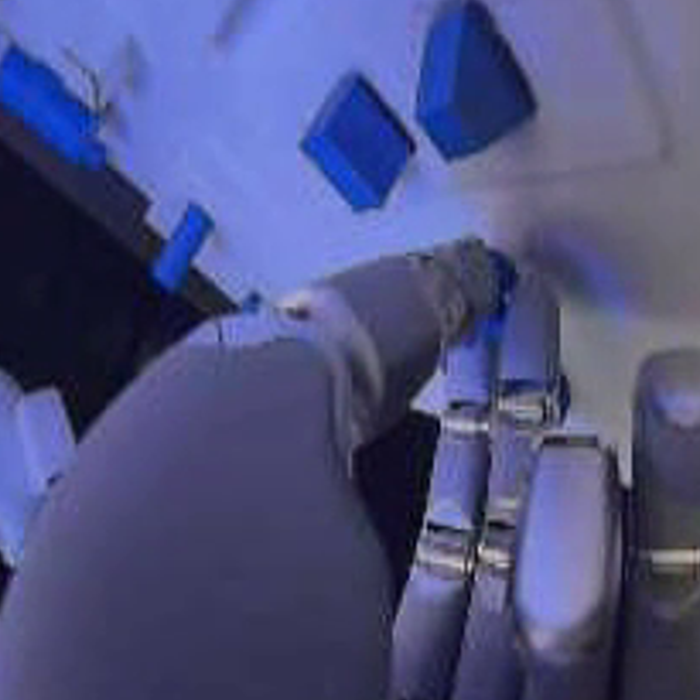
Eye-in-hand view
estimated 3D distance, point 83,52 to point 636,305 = 19.6 cm.
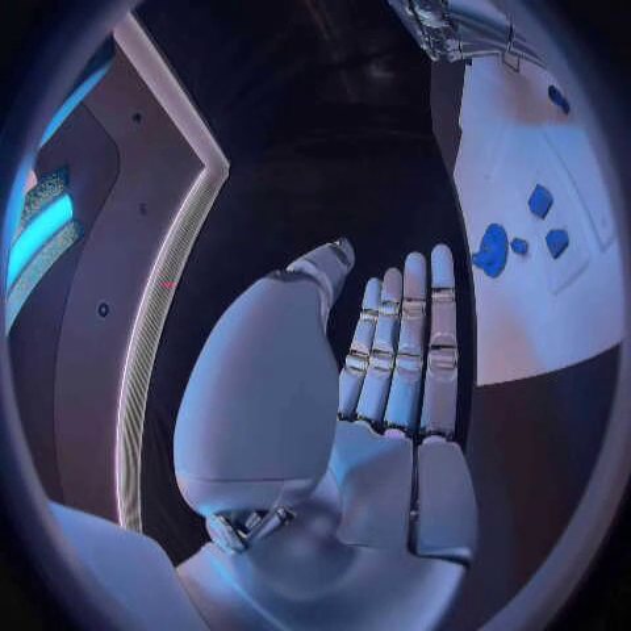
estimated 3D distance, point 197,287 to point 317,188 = 96.4 cm.
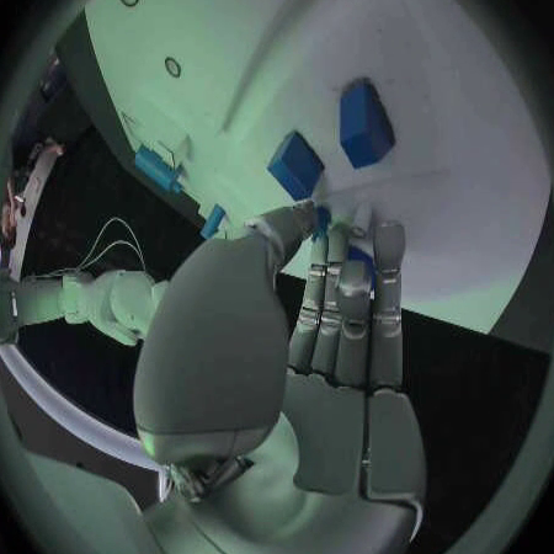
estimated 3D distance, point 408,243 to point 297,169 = 7.6 cm.
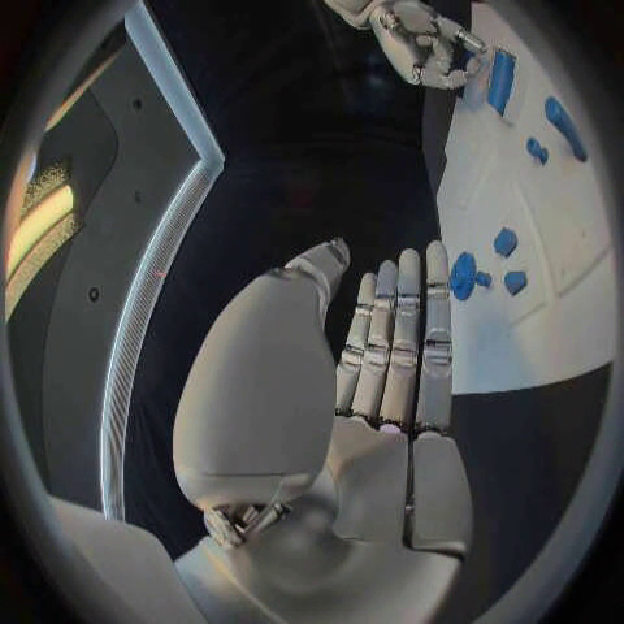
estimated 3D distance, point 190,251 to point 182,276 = 17.7 cm.
